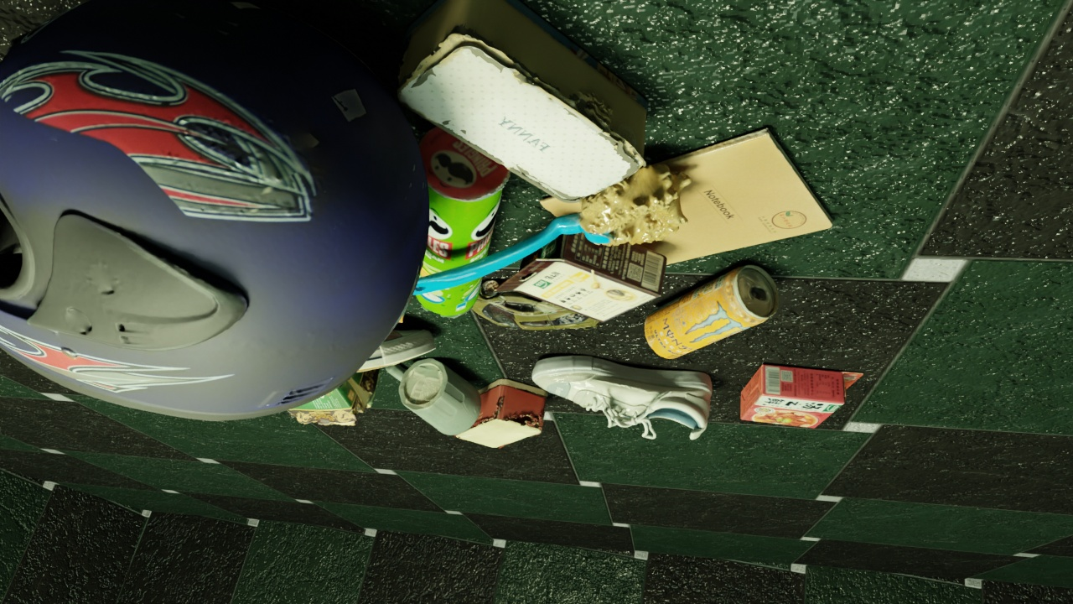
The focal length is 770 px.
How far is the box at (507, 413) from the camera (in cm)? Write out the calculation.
Opposite edges: (457, 434), (539, 434)
True span across the line of sight ≈ 12.7 cm
Span in pixels = 539 - 457 = 82 px
Distance = focal length * true span / span in pixels = 770 * 12.7 / 82 = 119.3 cm
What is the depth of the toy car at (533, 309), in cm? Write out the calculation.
Opposite edges: (484, 281), (594, 326)
True span across the line of sight ≈ 13.0 cm
Span in pixels = sqrt((594 - 484)^2 + (326 - 281)^2) = 119 px
Distance = focal length * true span / span in pixels = 770 * 13.0 / 119 = 84.1 cm
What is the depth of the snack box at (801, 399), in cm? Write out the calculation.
Opposite edges: (740, 392), (844, 402)
True span across the line of sight ≈ 13.6 cm
Span in pixels = sqrt((844 - 740)^2 + (402 - 392)^2) = 104 px
Distance = focal length * true span / span in pixels = 770 * 13.6 / 104 = 100.7 cm
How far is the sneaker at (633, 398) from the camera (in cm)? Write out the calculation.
Opposite edges: (532, 381), (710, 406)
True span across the line of sight ≈ 23.9 cm
Span in pixels = sqrt((710 - 532)^2 + (406 - 381)^2) = 180 px
Distance = focal length * true span / span in pixels = 770 * 23.9 / 180 = 102.2 cm
